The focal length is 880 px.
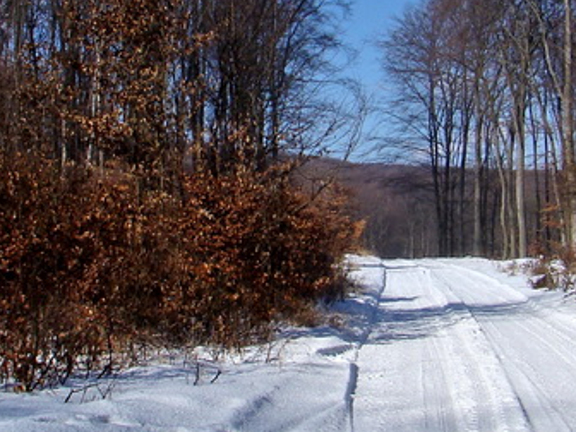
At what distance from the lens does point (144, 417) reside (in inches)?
265

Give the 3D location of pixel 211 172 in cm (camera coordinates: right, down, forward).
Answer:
(-116, -68, 1332)

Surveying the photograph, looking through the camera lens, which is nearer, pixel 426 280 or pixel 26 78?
pixel 26 78

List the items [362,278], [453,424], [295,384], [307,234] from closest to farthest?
[453,424] → [295,384] → [307,234] → [362,278]

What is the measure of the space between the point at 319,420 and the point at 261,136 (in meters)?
8.28

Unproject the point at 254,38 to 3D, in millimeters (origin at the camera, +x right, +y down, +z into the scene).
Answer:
(-736, -3902, 19038)

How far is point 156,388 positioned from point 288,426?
4.52 ft

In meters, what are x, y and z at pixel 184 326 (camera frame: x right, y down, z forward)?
(-1.39, 1.47, 11.85)

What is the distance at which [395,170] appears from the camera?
59463 mm

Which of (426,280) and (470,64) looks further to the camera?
(470,64)

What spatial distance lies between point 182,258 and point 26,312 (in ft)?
11.5

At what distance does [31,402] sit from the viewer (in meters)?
7.00

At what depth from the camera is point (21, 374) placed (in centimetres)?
777

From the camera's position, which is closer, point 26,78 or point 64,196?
point 64,196

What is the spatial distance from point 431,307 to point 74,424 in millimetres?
14709

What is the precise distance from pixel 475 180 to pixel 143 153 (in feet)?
154

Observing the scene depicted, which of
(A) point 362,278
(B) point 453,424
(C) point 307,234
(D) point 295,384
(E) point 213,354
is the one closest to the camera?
(B) point 453,424

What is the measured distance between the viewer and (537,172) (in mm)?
36428

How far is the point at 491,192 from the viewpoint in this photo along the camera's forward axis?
6024 centimetres

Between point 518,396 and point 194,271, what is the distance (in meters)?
4.72

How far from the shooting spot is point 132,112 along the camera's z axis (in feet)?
39.6

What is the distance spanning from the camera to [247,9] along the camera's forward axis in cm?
1915

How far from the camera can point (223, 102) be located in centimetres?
1871
